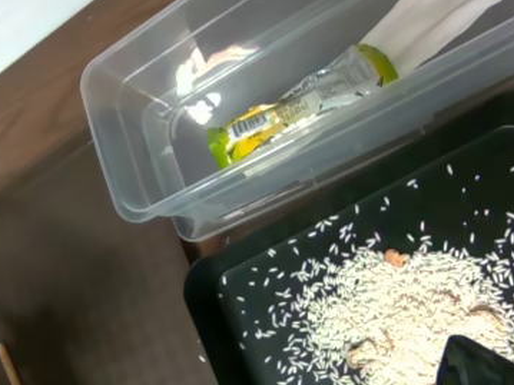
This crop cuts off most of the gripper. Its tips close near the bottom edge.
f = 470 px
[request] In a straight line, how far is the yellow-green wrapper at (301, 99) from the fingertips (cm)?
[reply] 25.9 centimetres
